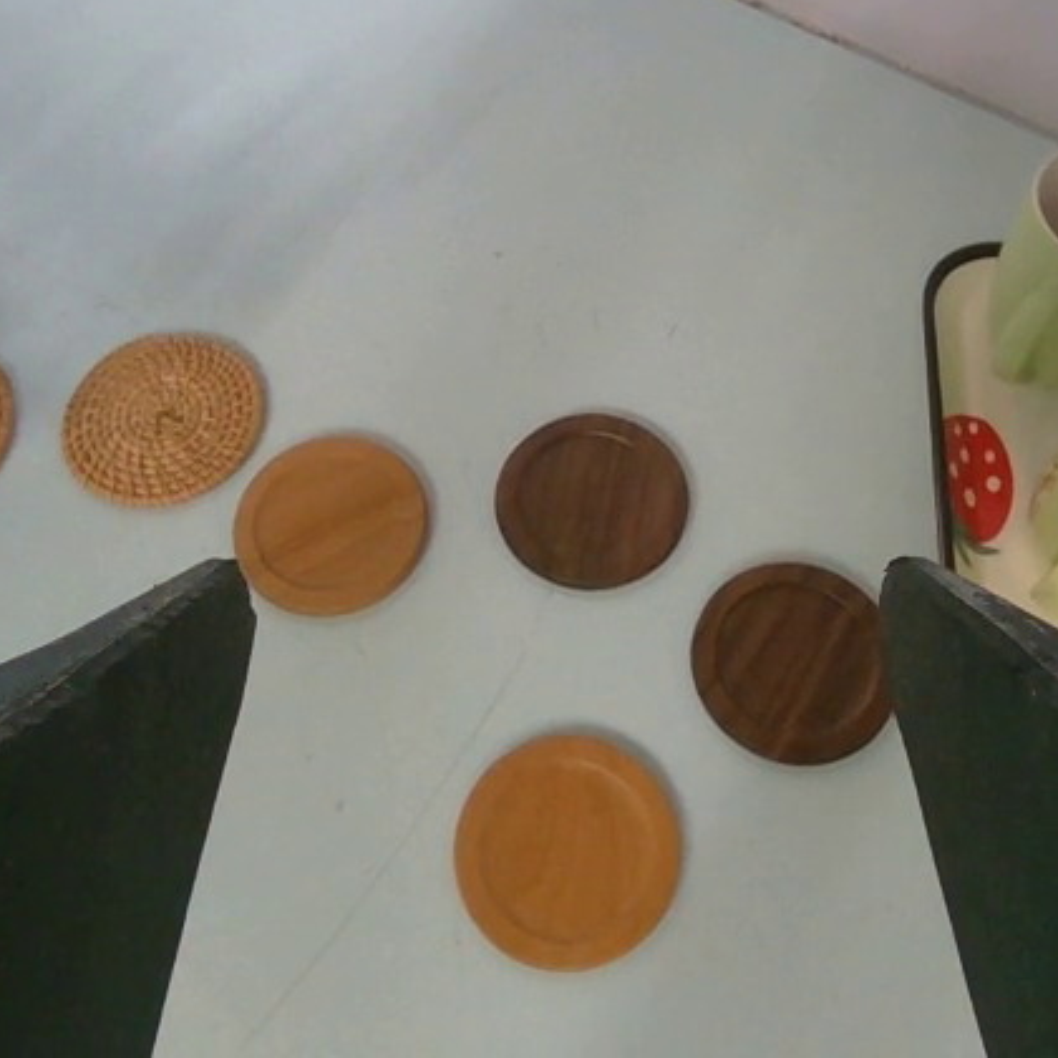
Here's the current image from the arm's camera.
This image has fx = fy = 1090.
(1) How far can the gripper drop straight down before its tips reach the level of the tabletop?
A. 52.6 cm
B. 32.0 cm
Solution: B
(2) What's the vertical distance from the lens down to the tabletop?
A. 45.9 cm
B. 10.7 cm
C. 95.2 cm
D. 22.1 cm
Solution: A
